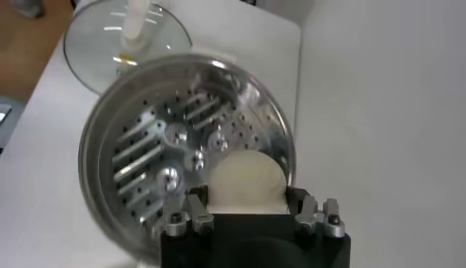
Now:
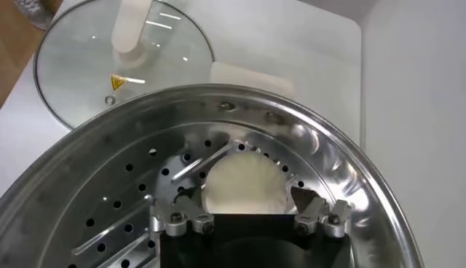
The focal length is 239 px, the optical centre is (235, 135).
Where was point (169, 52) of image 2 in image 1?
[158, 41]
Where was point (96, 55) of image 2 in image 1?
[106, 42]
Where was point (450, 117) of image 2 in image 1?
[335, 83]
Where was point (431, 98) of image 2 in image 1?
[328, 73]
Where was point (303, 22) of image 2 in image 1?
[258, 21]
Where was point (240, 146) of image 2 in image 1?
[208, 94]
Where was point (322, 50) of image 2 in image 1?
[270, 43]
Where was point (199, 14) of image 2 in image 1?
[180, 14]
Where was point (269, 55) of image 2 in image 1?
[232, 45]
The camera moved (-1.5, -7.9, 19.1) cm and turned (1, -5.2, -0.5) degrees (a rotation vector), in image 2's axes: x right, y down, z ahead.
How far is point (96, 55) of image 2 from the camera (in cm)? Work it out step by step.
Same point in image 1: (106, 42)
Lens distortion: small
Corrected for the turn = (106, 42) rotated by (-1, 5.2, 0.5) degrees = (134, 50)
Disparity in x = 134 - 96 = 38 px
Pixels from centre = 134 - 235 = -101 px
Depth = (focal length · move right - pixels from centre · move ahead) / disparity = (239 · (-1.5) - (-101) · 19.1) / 38 = (-358.5 - (-1929.1)) / 38 = 1570.6 / 38 = 41.3 cm
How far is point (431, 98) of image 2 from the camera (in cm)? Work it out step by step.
Same point in image 1: (328, 73)
Lens distortion: small
Corrected for the turn = (328, 73) rotated by (-1, 5.2, 0.5) degrees = (354, 76)
Disparity in x = 354 - 431 = -77 px
Pixels from centre = 354 - 235 = 119 px
Depth = (focal length · move right - pixels from centre · move ahead) / disparity = (239 · (-1.5) - 119 · 19.1) / (-77) = (-358.5 - 2272.9) / (-77) = -2631.4 / (-77) = 34.2 cm
